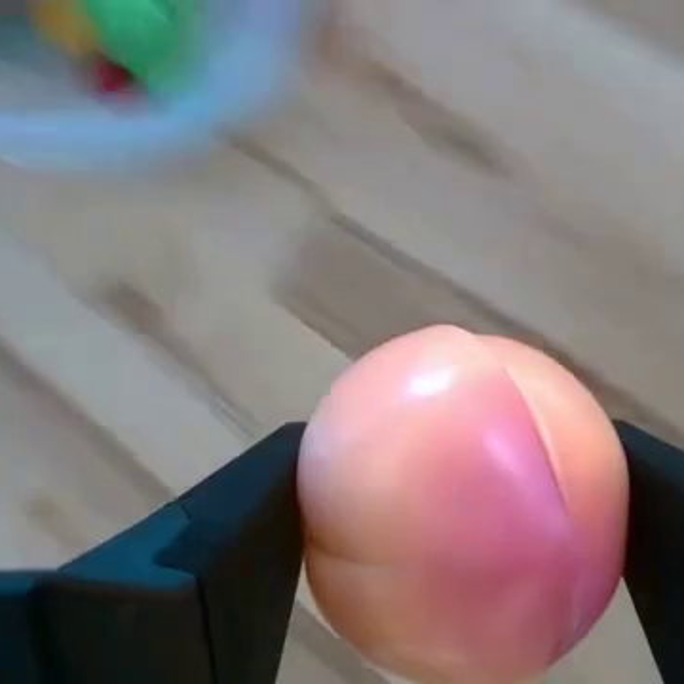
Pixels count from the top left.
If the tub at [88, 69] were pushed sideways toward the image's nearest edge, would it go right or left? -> left
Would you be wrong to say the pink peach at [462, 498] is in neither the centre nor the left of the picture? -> no
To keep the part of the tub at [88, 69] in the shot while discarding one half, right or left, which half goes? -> right
